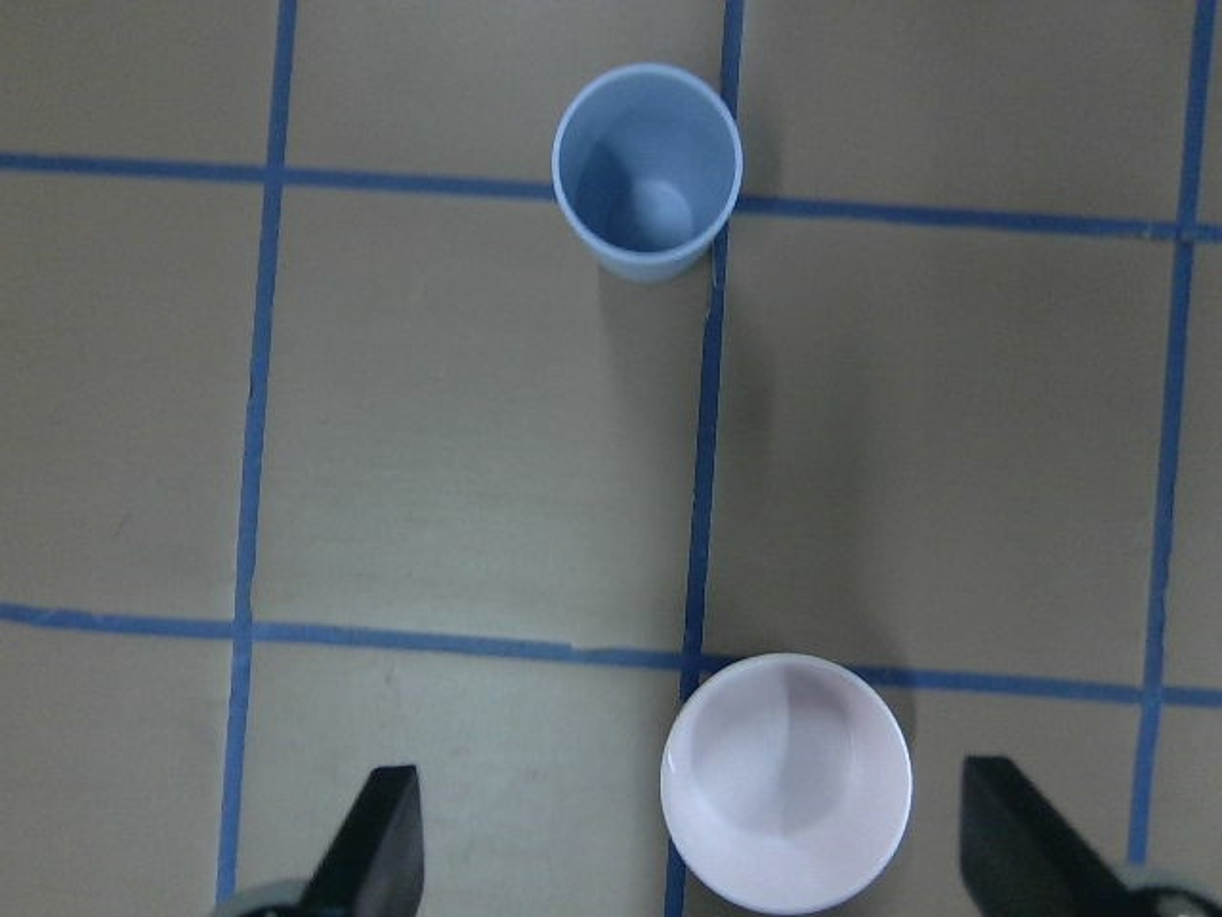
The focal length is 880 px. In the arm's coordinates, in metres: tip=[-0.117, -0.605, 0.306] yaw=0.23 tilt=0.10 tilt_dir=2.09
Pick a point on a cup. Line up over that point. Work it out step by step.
Cup: pixel (787, 768)
Spot straight below the gripper: (658, 567)
Gap right in the image ~ 0.067 m
Gap up in the image ~ -0.106 m
Image right, in the arm's axes = (cos(yaw), sin(yaw)) = (cos(0.23), sin(0.23)) = (0.974, 0.228)
Image up, in the arm's axes = (-sin(yaw), cos(yaw)) = (-0.228, 0.974)
Move = gap right * image right + gap up * image up = 0.067 * (0.974, 0.228) + (-0.106) * (-0.228, 0.974) = (0.089, -0.088) m
New position = tip + move = (-0.117, -0.605) + (0.089, -0.088) = (-0.028, -0.693) m
Length of the move = sqrt(0.089**2 + (-0.088)**2) = 0.125 m
Lined up already (within 0.02 m)? 0.125 >= 0.02, so no
